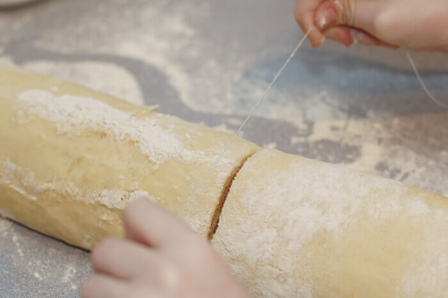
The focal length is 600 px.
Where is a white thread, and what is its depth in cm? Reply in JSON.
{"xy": [244, 122], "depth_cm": 35.3}
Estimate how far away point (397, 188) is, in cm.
32.4
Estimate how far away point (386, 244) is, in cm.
30.5
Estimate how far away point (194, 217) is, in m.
0.331
